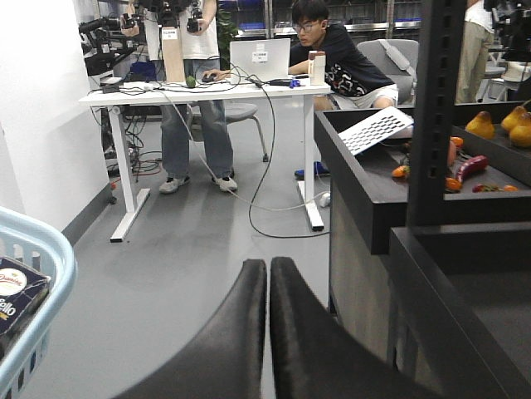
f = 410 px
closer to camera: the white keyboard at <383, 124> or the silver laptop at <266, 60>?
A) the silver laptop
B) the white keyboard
B
